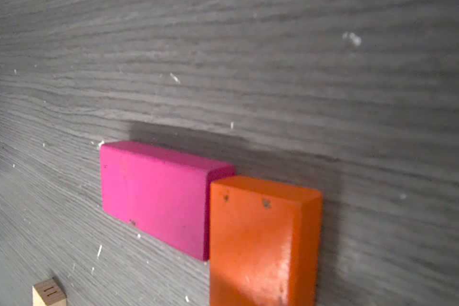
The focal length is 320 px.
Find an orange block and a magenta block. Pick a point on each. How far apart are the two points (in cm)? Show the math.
Orange block: at (266, 216), depth ~ 8.2 cm
Magenta block: at (158, 181), depth ~ 11.0 cm
Offset in the image plane ~ 3.2 cm
Depth offset = 11.0 - 8.2 = 2.8 cm
Distance = sqrt(offset in the image plane**2 + depth offset**2) = sqrt(3.2**2 + 2.8**2) = 4.3 cm
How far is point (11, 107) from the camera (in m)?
0.244
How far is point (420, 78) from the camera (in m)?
0.068
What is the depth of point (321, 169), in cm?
8.6
